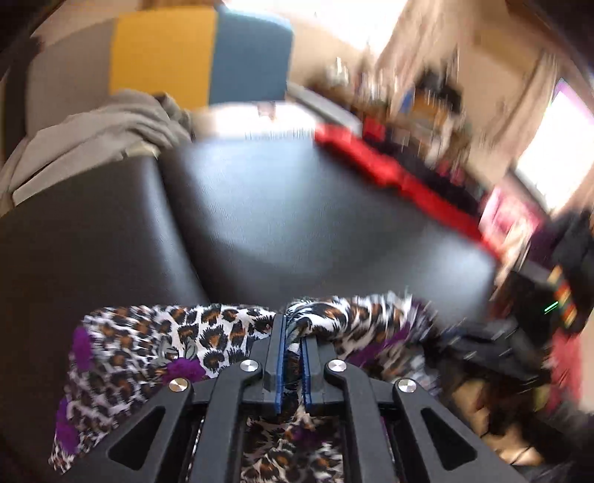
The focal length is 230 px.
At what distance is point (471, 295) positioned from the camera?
326 mm

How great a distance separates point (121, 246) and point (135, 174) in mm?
153

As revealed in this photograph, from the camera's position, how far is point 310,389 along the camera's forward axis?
71mm

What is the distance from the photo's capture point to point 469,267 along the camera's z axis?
37.3 cm

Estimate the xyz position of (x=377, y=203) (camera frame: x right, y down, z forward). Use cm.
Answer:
(16.0, -10.0, 39.2)

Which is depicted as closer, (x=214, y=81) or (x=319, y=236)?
(x=319, y=236)

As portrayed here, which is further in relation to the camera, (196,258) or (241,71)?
(241,71)

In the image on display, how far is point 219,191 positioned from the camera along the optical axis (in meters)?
0.308

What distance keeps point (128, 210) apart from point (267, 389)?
0.299 meters

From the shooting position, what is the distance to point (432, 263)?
340mm

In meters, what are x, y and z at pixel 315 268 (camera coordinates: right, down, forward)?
(0.029, 0.012, 0.270)

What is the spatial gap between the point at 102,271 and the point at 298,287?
0.747ft

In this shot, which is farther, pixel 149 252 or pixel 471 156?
pixel 471 156

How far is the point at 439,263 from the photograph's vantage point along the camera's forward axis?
1.138ft

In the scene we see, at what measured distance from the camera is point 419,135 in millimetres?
1394

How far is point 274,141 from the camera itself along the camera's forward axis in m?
0.439

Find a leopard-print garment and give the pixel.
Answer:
(156, 346)

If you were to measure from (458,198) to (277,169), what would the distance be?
1.500 feet
